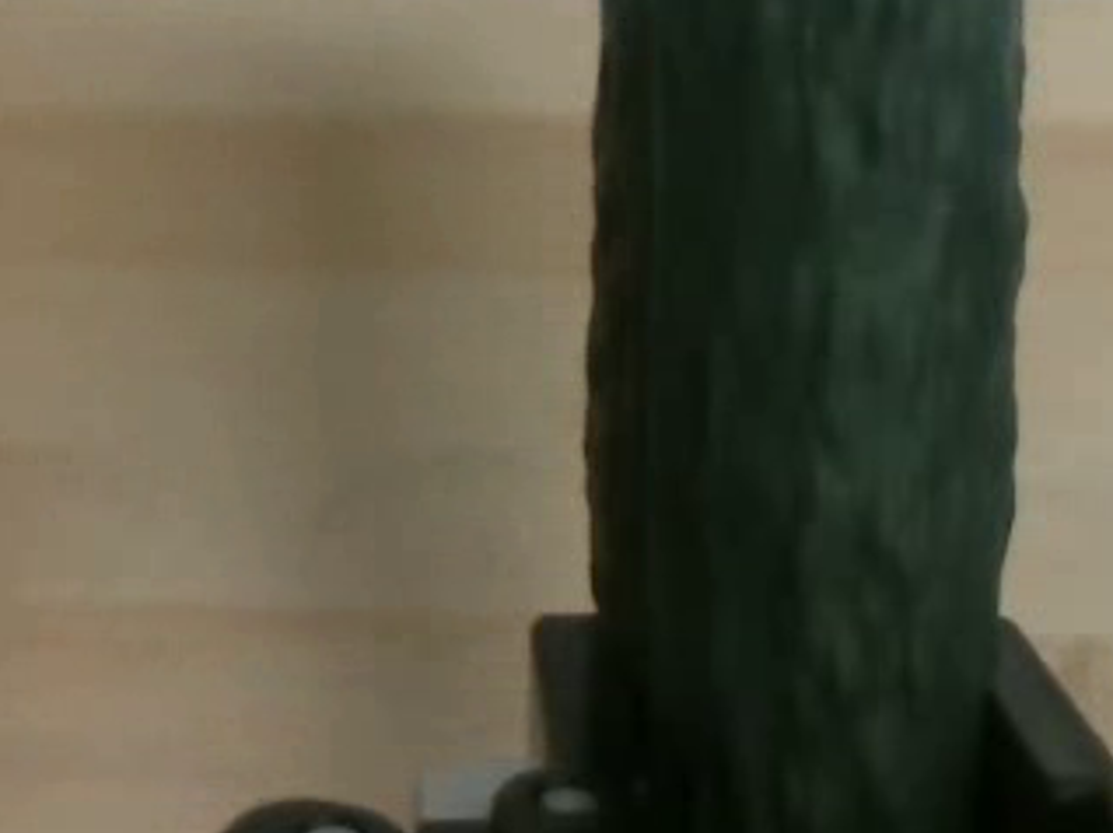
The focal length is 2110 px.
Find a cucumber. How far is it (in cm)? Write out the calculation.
Position in the image: (806, 99)
Opposite edges: (597, 275), (1017, 285)
Span in pixels = √((1017 - 597)² + (285 - 275)²) = 420 px
True span ≈ 3.0 cm
Depth = focal length × true span / span in pixels = 2110 × 3.0 / 420 = 15.1 cm
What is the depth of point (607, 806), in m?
0.133
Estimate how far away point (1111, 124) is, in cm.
30.0
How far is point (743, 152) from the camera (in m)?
0.148
